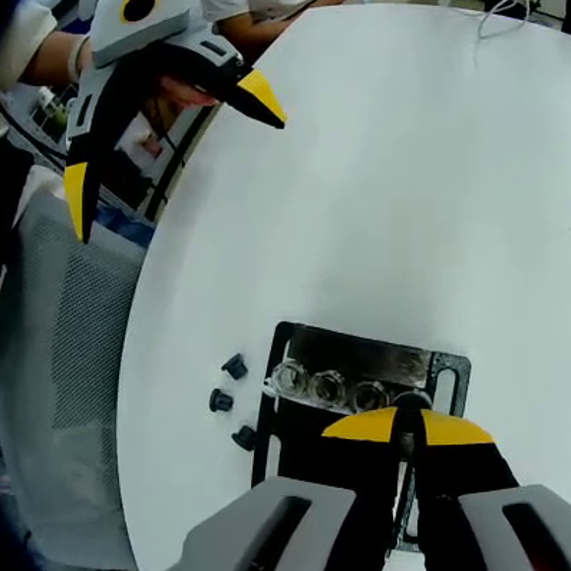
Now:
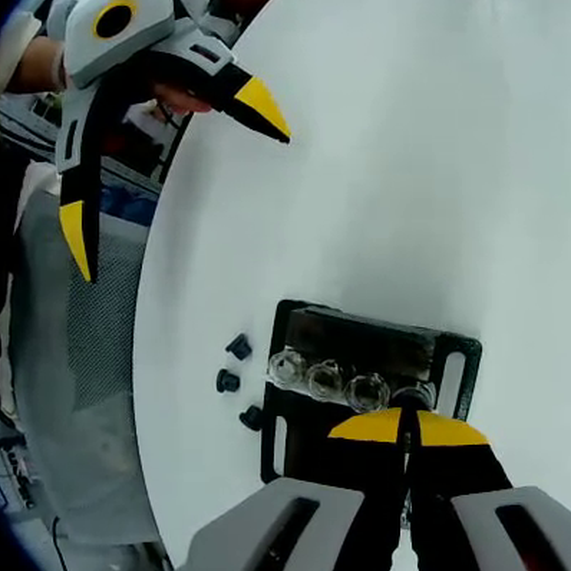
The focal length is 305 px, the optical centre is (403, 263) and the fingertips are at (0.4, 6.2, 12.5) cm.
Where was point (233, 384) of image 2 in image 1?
[226, 403]
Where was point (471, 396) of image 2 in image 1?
[463, 409]
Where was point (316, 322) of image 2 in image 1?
[318, 335]
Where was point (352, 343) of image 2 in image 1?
[353, 354]
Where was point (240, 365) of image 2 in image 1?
[234, 384]
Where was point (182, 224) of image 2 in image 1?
[179, 243]
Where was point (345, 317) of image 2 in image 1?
[342, 334]
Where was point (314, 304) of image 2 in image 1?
[310, 326]
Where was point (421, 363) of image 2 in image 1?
[417, 372]
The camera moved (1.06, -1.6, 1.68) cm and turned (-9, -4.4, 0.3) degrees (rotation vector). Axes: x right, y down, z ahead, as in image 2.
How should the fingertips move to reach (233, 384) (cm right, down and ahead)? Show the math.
Match in image 1: (226, 403)
Lens distortion: too large to triangulate
Estimated depth ≈ 18.4 cm
Right of the camera ≈ -12.3 cm
Down from the camera ≈ 8.8 cm
From the fingertips = (right, down, depth) − fingertips = (-12.3, 8.8, 18.4) − (0.4, 6.2, 12.5) = (-12.7, 2.6, 5.9) cm
Between the fingers? no
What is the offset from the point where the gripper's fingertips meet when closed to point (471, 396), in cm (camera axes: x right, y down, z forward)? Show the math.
Match in image 1: (463, 409)
Lens distortion: large, but it mostly cancels out here
With the camera's turn undone = (463, 409) rotated by (9, 4.4, -0.3) degrees = (484, 355)
Disparity in y = 355 − 396 = -41 px
Pixels from centre = 355 − 263 = 92 px
Depth = (focal length × move down − pixels from centre × move ahead) ÷ disparity = (305 × (-1.6) − 92 × 1.68) ÷ (-41) = (-488 − 154.56) ÷ (-41) = -642.56 ÷ (-41) = 15.7 cm
Right of the camera ≈ 3.8 cm
Down from the camera ≈ 7.5 cm
From the fingertips = (right, down, depth) − fingertips = (3.8, 7.5, 15.7) − (0.4, 6.2, 12.5) = (3.4, 1.3, 3.2) cm
Between the fingers? no
